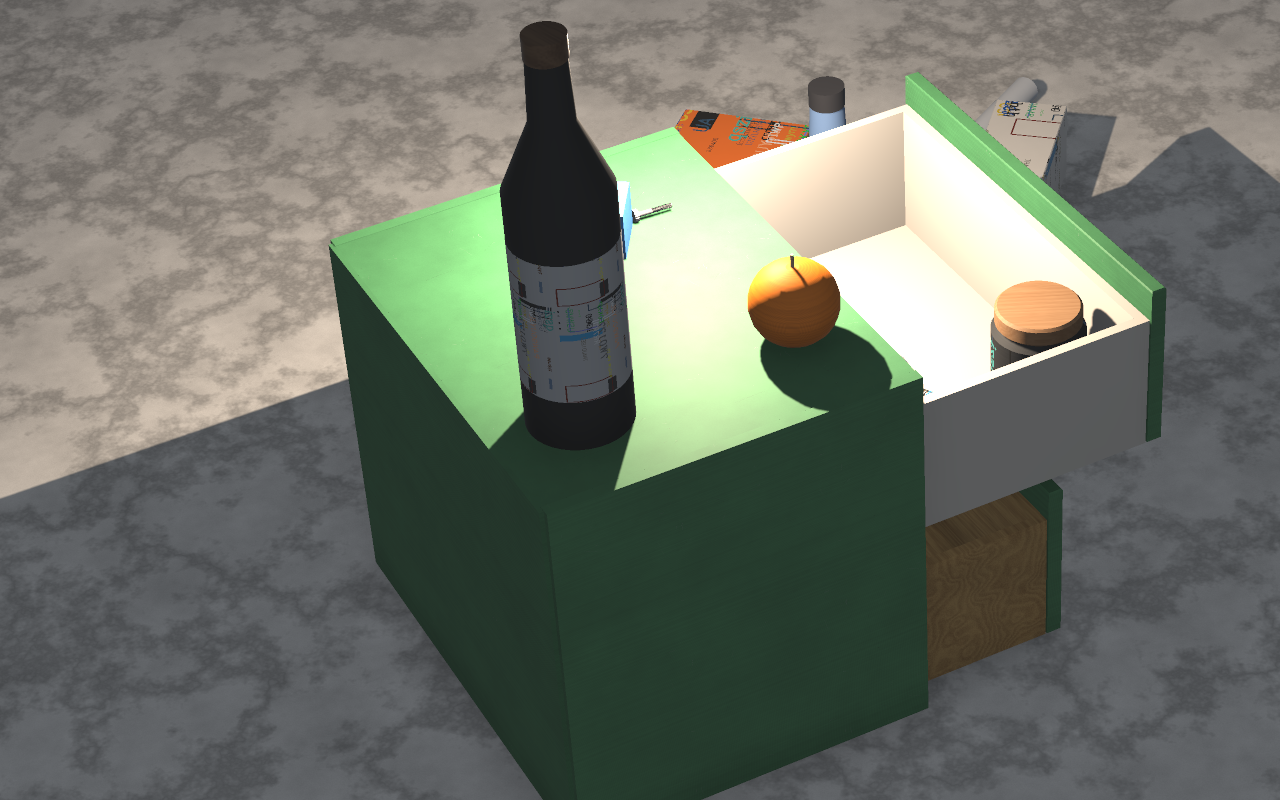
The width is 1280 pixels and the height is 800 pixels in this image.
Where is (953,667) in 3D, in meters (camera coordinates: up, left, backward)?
(-0.198, -0.232, -2.432)

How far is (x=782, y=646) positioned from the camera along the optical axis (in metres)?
2.310

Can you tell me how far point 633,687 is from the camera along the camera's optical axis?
7.426 ft

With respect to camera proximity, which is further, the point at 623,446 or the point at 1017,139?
the point at 1017,139

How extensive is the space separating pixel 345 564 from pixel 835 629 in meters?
0.458

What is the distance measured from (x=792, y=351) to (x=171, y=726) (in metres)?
0.567

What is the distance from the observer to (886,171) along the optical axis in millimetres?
2594

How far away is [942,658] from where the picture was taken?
95.31 inches

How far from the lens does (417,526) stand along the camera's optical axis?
96.01 inches

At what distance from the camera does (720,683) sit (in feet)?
7.550

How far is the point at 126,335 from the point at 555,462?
78.6 cm

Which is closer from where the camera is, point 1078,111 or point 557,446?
point 557,446

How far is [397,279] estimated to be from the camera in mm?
2367

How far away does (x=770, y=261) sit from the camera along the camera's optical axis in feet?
7.724

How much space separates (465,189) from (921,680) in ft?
2.678

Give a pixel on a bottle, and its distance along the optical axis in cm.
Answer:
(565, 262), 210.1 cm

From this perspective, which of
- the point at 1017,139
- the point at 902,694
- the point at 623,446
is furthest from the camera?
the point at 1017,139

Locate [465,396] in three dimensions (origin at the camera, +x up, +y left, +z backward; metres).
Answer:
(0.002, 0.120, -2.250)
